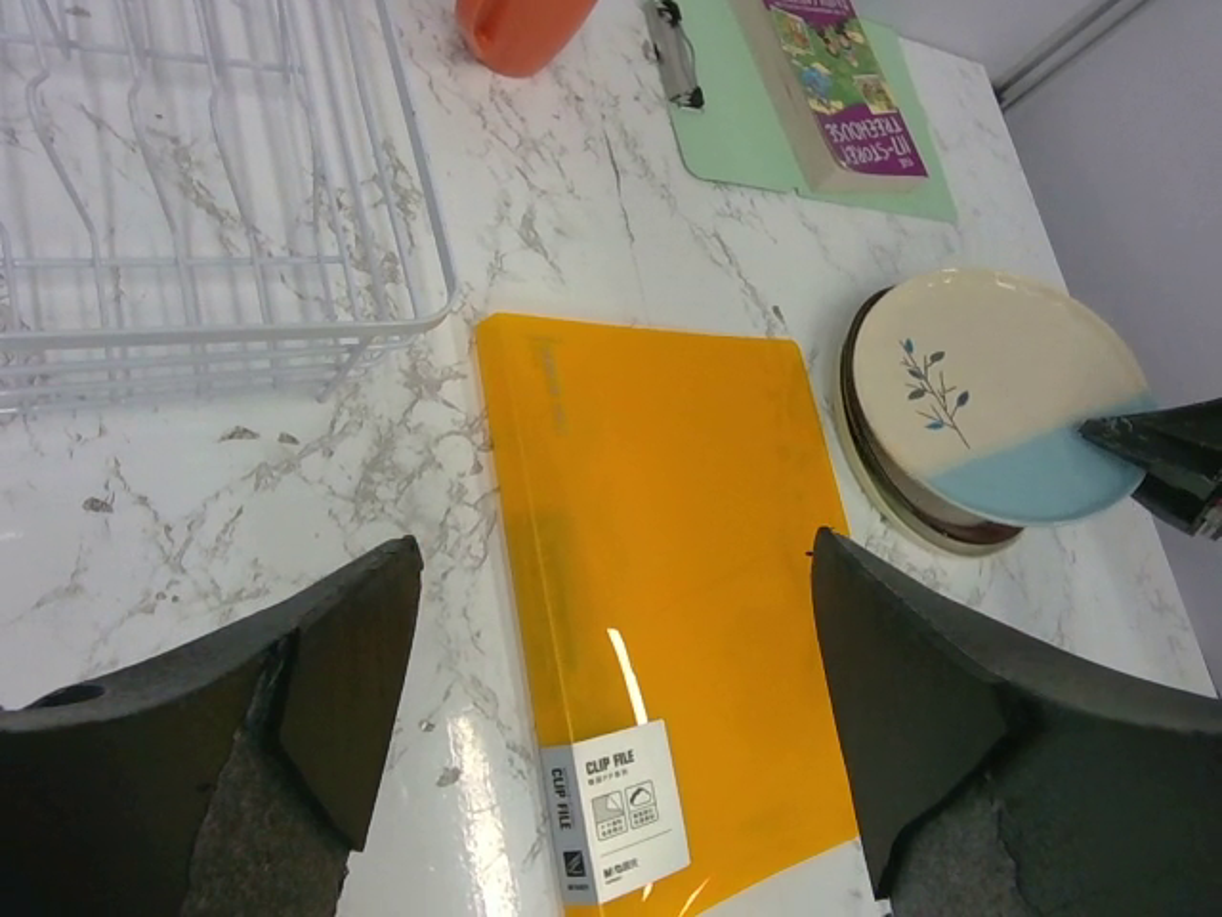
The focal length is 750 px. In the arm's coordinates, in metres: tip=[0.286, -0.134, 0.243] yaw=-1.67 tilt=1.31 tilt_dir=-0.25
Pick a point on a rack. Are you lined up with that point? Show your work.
Rack: at (222, 228)
Going straight down, the gripper lands at: (385, 675)
Error right in the image: about -0.104 m
Error up in the image: about 0.207 m
Image right, in the arm's axes = (cos(yaw), sin(yaw)) = (cos(-1.67), sin(-1.67)) = (-0.099, -0.995)
Image up, in the arm's axes = (-sin(yaw), cos(yaw)) = (0.995, -0.099)
Move = error right * image right + error up * image up = -0.104 * (-0.099, -0.995) + 0.207 * (0.995, -0.099) = (0.216, 0.083) m
New position = tip + move = (0.286, -0.134) + (0.216, 0.083) = (0.502, -0.051) m
Length of the move = sqrt(0.216^2 + 0.083^2) = 0.231 m
Lined up (within 0.02 m)? 0.231 >= 0.02, so no
